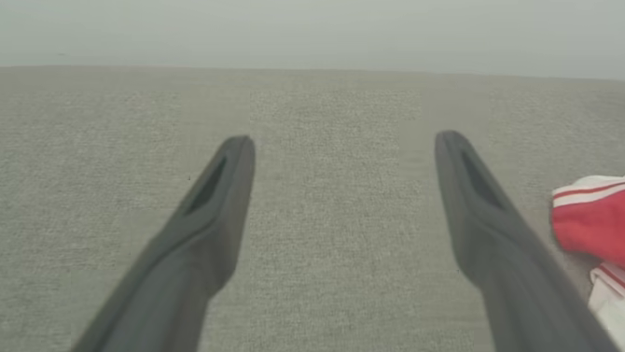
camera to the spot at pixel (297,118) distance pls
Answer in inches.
14.6

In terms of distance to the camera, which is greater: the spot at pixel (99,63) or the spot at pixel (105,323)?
spot at pixel (99,63)

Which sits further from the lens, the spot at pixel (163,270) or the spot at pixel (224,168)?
spot at pixel (224,168)

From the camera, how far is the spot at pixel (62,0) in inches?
22.0

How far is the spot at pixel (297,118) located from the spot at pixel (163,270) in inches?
11.8

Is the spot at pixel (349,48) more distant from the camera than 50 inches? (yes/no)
No

